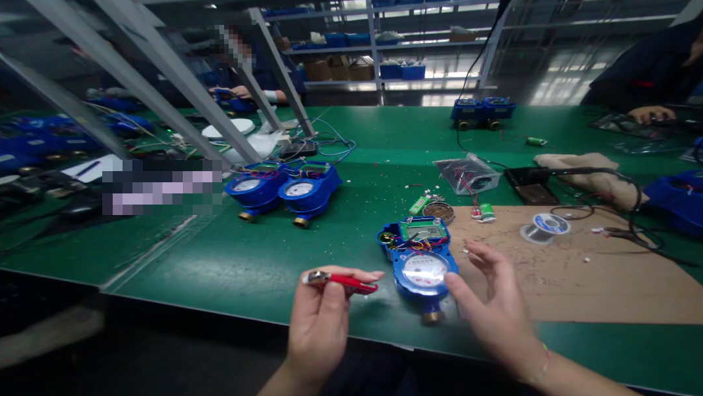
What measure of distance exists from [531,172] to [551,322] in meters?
0.391

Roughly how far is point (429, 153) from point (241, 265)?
0.637m

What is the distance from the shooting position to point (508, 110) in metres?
0.656

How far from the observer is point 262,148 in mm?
832

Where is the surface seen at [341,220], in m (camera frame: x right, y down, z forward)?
(-0.020, 0.070, 0.488)

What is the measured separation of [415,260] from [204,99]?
1.955ft

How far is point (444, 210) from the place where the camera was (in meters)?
0.411

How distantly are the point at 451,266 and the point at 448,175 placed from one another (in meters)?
0.363

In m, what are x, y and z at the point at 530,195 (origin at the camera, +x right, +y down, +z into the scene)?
(0.410, -0.009, 0.402)

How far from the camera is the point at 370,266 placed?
37.0cm

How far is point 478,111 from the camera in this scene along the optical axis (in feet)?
2.272

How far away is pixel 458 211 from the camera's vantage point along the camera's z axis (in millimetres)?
425

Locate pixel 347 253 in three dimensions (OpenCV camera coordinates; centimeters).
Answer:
(-0.5, 14.6, 40.5)

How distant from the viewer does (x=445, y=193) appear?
485 millimetres

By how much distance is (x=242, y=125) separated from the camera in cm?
106.6

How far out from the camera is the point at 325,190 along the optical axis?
1.542 feet

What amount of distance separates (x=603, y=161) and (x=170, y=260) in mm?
1038

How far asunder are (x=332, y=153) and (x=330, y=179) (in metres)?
0.316
